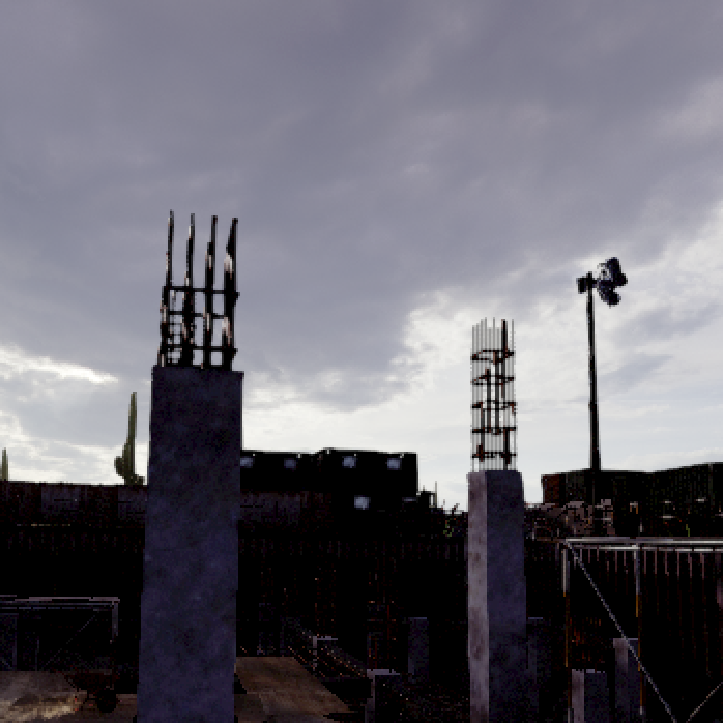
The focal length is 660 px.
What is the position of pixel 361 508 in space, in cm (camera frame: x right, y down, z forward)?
(-24, 854, 3739)

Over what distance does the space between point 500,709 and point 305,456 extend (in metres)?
33.3

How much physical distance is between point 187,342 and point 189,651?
6.63ft

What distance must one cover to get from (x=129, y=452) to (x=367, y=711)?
113 ft

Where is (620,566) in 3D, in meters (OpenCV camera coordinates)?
(9.46, 7.90, 25.90)

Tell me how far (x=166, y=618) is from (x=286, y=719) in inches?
307

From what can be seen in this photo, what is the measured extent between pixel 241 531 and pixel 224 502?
30.0 meters

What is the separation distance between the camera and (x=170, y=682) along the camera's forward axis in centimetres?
375

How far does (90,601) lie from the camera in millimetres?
15195

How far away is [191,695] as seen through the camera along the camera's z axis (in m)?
3.77

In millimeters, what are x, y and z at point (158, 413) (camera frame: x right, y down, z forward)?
(-1342, 346, 4156)

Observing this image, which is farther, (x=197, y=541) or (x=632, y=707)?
(x=632, y=707)

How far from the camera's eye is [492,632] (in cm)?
969

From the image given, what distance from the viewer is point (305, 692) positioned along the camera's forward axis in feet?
39.9

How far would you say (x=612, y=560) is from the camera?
26.4 m

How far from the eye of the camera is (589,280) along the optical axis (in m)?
31.4

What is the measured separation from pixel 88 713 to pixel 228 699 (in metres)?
7.74

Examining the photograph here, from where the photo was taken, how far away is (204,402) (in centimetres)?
427

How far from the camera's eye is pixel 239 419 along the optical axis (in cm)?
432

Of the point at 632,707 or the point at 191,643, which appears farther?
the point at 632,707
